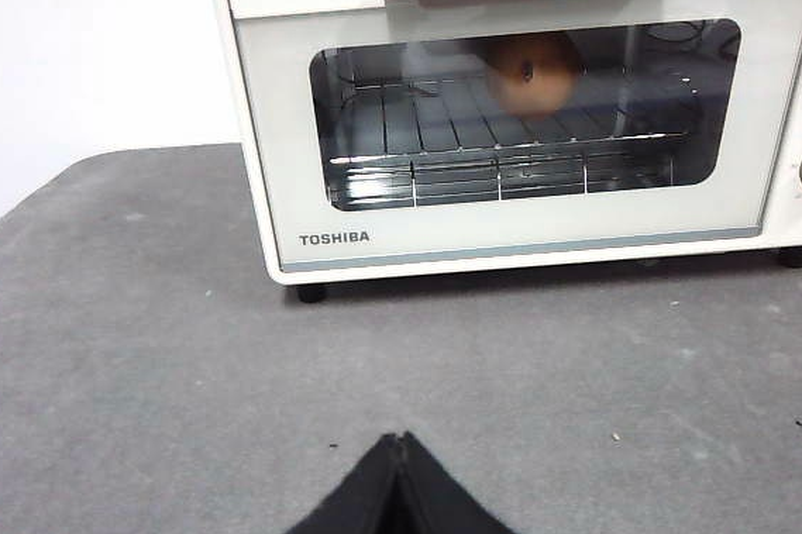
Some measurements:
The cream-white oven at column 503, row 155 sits 278 mm from the gripper's fingertips.
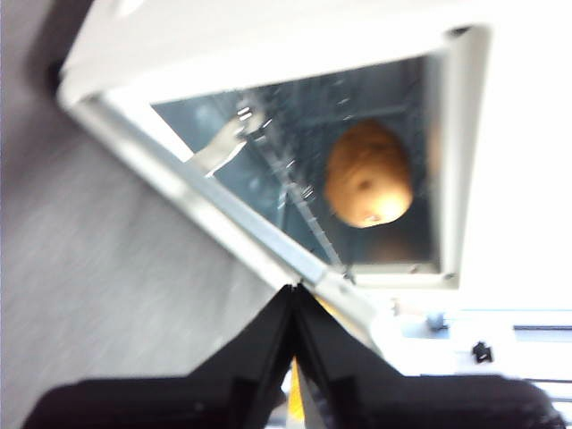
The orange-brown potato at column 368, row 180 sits 185 mm from the gripper's fingertips.
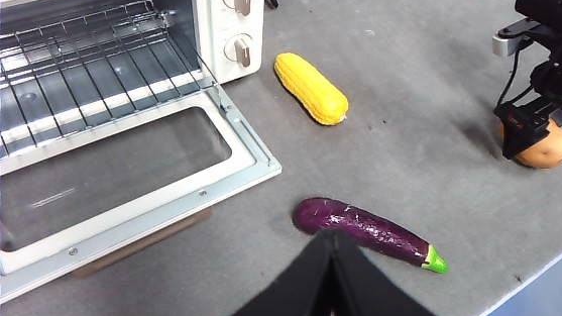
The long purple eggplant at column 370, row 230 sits 363 mm from the gripper's fingertips.
